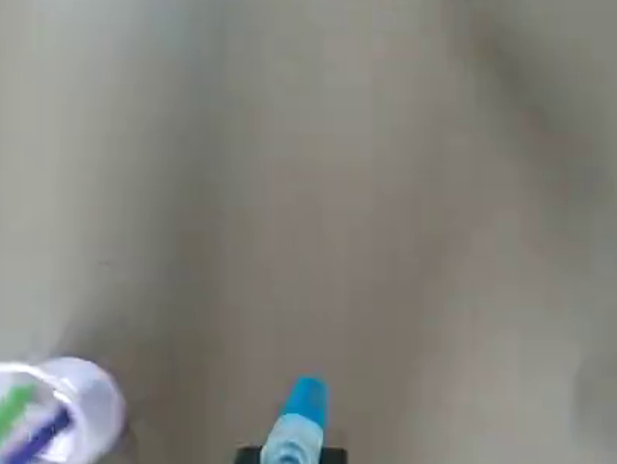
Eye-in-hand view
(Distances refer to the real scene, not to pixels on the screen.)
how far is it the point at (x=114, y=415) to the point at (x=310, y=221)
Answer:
210 mm
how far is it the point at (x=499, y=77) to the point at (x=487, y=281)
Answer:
167 mm
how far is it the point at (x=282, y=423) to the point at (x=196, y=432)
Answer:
303 mm
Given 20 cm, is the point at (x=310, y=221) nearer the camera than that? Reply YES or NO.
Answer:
NO
